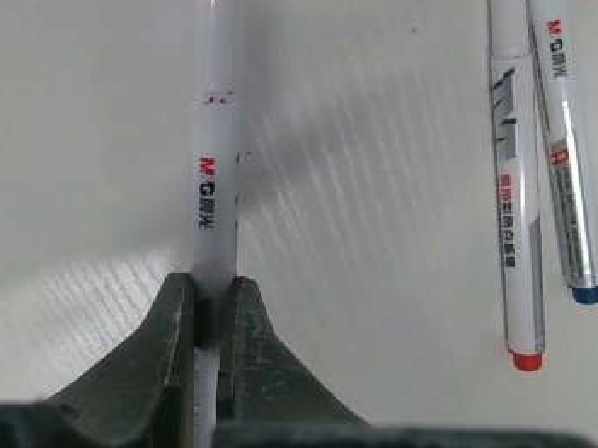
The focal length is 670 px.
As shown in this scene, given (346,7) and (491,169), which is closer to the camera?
(346,7)

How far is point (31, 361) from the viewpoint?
0.165 meters

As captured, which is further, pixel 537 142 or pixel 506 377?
pixel 506 377

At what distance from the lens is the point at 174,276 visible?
0.138 metres

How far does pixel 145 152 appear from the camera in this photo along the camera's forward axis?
0.154m

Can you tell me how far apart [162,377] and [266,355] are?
0.63 inches

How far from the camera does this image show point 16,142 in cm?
14.3

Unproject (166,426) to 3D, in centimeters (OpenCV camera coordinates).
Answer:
(-1.4, 2.2, 7.2)

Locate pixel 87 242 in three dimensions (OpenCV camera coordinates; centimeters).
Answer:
(-5.1, 0.5, 15.8)

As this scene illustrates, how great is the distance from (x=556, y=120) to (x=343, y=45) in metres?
0.064

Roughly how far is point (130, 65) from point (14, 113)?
0.090ft

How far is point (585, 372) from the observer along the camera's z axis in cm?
23.5

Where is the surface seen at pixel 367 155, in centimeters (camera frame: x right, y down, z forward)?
(1.7, -1.8, 17.4)

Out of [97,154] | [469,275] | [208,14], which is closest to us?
[208,14]

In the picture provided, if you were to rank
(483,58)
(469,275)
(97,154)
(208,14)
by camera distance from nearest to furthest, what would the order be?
(208,14)
(97,154)
(483,58)
(469,275)

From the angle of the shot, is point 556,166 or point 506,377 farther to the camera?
point 506,377

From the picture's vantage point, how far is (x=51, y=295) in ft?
0.524

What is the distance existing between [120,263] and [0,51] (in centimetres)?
5.7

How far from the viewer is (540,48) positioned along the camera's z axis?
17.3 cm

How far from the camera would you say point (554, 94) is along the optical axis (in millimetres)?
179

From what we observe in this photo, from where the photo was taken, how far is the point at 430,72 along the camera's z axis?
171 millimetres

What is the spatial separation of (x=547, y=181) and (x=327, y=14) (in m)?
0.084

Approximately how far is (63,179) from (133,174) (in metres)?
0.016
